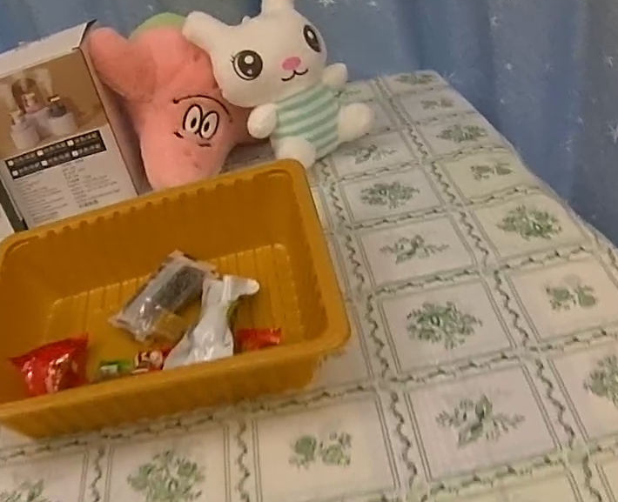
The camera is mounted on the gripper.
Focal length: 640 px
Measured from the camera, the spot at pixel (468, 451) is 364 millimeters away.
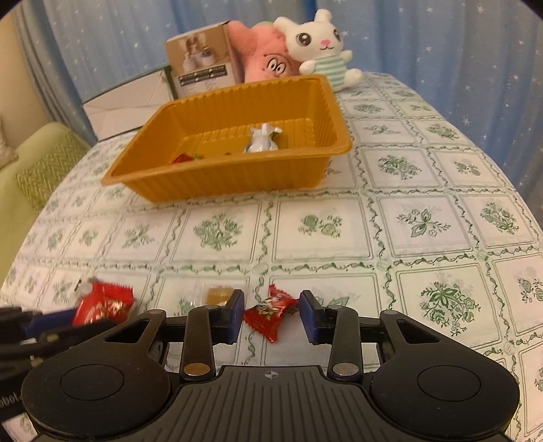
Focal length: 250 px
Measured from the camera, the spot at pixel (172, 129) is 368 millimeters away.
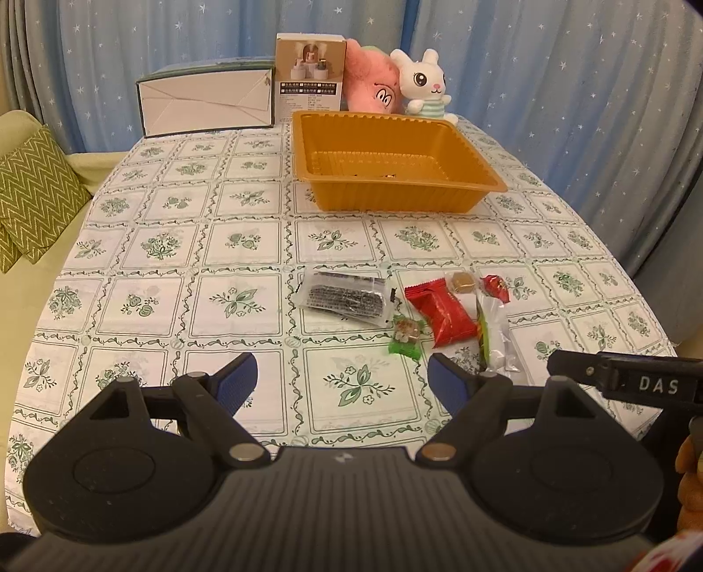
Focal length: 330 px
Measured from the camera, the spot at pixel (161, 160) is 462 millimeters away.
